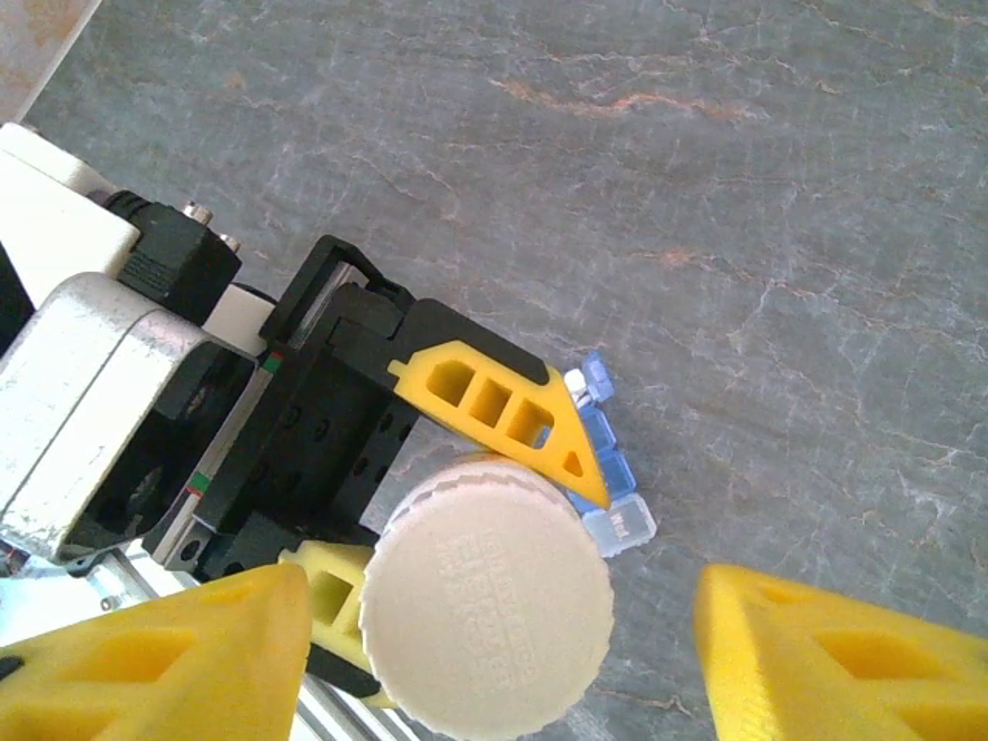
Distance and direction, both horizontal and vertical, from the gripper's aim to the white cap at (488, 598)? Approximately 0.2 centimetres to the left and 0.1 centimetres down.
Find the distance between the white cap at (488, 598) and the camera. Depth: 9.3 centimetres.
